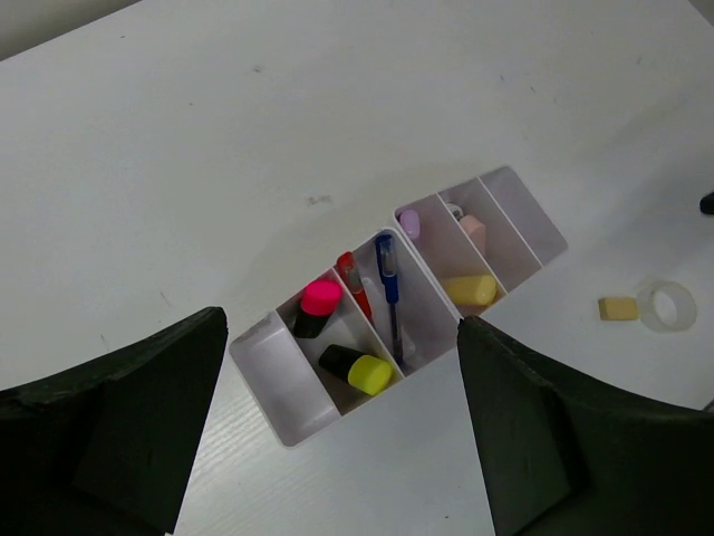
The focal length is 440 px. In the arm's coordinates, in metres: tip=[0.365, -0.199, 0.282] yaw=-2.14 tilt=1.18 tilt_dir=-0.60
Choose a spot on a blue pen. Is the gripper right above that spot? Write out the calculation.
Blue pen: pixel (389, 290)
Spot straight below the gripper: (325, 374)
Error right in the picture ≈ 0.047 m
Error up in the picture ≈ 0.058 m
Picture right, in the arm's axes = (cos(yaw), sin(yaw)) = (cos(-2.14), sin(-2.14)) = (-0.539, -0.842)
Picture up, in the arm's axes = (-sin(yaw), cos(yaw)) = (0.842, -0.539)
Move = error right × picture right + error up × picture up = 0.047 × (-0.539, -0.842) + 0.058 × (0.842, -0.539) = (0.024, -0.071) m
Goal = tip + move = (0.365, -0.199) + (0.024, -0.071) = (0.389, -0.270) m
Length of the move = √(0.024² + (-0.071)²) = 0.075 m
Lined up (within 0.02 m)? 0.075 ≥ 0.02, so no
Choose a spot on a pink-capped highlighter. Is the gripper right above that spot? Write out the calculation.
Pink-capped highlighter: pixel (318, 302)
Spot straight below the gripper: (325, 374)
Error right in the picture ≈ -0.008 m
Error up in the picture ≈ 0.045 m
Picture right, in the arm's axes = (cos(yaw), sin(yaw)) = (cos(-2.14), sin(-2.14)) = (-0.539, -0.842)
Picture up, in the arm's axes = (-sin(yaw), cos(yaw)) = (0.842, -0.539)
Move = error right × picture right + error up × picture up = -0.008 × (-0.539, -0.842) + 0.045 × (0.842, -0.539) = (0.042, -0.018) m
Goal = tip + move = (0.365, -0.199) + (0.042, -0.018) = (0.407, -0.217) m
Length of the move = √(0.042² + (-0.018)²) = 0.046 m
Lined up (within 0.02 m)? 0.046 ≥ 0.02, so no
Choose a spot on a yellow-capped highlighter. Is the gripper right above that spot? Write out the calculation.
Yellow-capped highlighter: pixel (363, 371)
Spot straight below the gripper: (325, 374)
Error right in the picture ≈ 0.027 m
Error up in the picture ≈ -0.003 m
Picture right, in the arm's axes = (cos(yaw), sin(yaw)) = (cos(-2.14), sin(-2.14)) = (-0.539, -0.842)
Picture up, in the arm's axes = (-sin(yaw), cos(yaw)) = (0.842, -0.539)
Move = error right × picture right + error up × picture up = 0.027 × (-0.539, -0.842) + (-0.003) × (0.842, -0.539) = (-0.017, -0.021) m
Goal = tip + move = (0.365, -0.199) + (-0.017, -0.021) = (0.348, -0.220) m
Length of the move = √((-0.017)² + (-0.021)²) = 0.027 m
Lined up (within 0.02 m)? 0.027 ≥ 0.02, so no
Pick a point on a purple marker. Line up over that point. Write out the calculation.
Purple marker: pixel (408, 223)
Spot straight below the gripper: (325, 374)
Error right in the picture ≈ 0.055 m
Error up in the picture ≈ 0.099 m
Picture right, in the arm's axes = (cos(yaw), sin(yaw)) = (cos(-2.14), sin(-2.14)) = (-0.539, -0.842)
Picture up, in the arm's axes = (-sin(yaw), cos(yaw)) = (0.842, -0.539)
Move = error right × picture right + error up × picture up = 0.055 × (-0.539, -0.842) + 0.099 × (0.842, -0.539) = (0.054, -0.100) m
Goal = tip + move = (0.365, -0.199) + (0.054, -0.100) = (0.419, -0.299) m
Length of the move = √(0.054² + (-0.100)²) = 0.114 m
Lined up already (within 0.02 m)? 0.114 ≥ 0.02, so no
